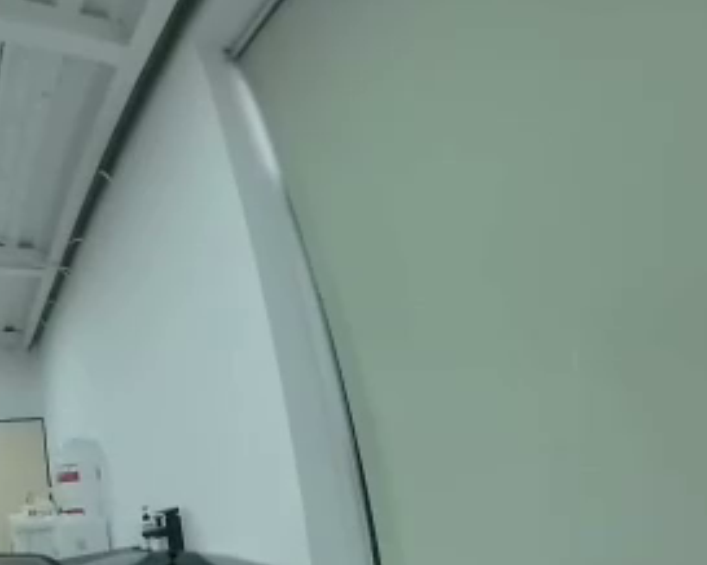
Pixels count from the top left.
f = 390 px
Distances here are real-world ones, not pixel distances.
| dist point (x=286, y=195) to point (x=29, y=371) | 4.30 meters |
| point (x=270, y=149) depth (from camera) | 1.41 meters |
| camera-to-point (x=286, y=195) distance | 1.34 meters |
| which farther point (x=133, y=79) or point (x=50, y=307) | Point (x=50, y=307) |
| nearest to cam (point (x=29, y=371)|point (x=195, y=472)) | Point (x=195, y=472) |
